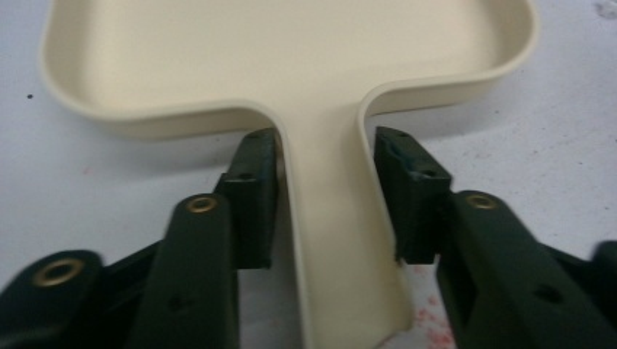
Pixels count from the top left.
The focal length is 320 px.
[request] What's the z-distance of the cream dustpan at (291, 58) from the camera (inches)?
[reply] 4.6 inches.
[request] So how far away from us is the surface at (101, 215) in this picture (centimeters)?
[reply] 10.2 centimeters.
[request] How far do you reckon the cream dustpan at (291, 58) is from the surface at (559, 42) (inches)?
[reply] 4.6 inches.
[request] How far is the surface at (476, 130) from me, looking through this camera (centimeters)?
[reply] 11.8 centimeters.
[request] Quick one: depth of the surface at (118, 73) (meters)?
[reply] 0.111 meters.
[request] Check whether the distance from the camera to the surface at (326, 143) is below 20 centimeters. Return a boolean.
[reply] True
